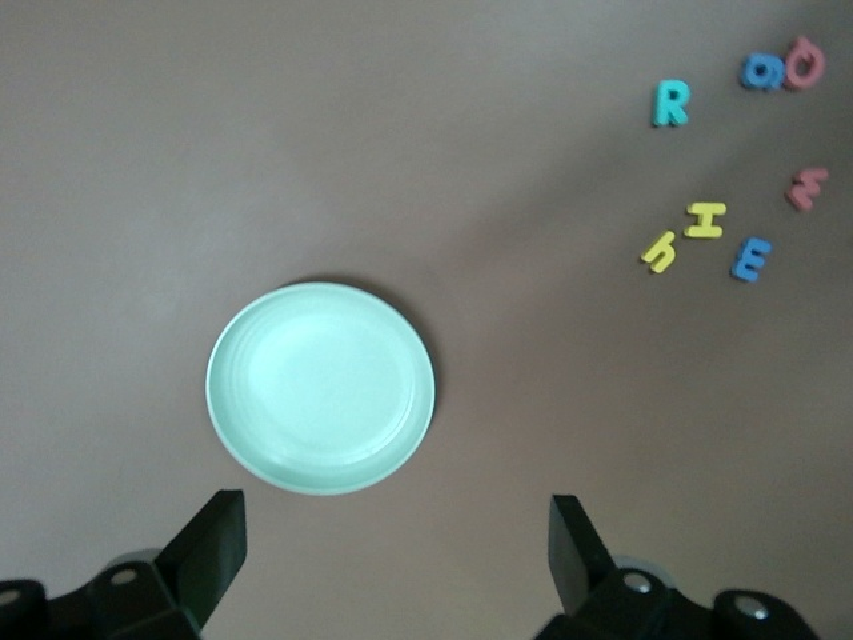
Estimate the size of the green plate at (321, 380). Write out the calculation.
Real span: about 19.9 cm
Edge pixels: (207, 388), (433, 388)
Span in the image = 433 - 207 = 226 px
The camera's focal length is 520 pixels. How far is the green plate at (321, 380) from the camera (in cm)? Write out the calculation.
Distance from the camera = focal length * real span / span in the image = 520 * 19.9 / 226 = 45.8 cm
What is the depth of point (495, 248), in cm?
45.9
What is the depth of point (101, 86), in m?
0.402
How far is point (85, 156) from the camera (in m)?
0.415
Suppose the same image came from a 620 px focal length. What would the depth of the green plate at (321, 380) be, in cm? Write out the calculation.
Distance from the camera = focal length * real span / span in the image = 620 * 19.9 / 226 = 54.6 cm
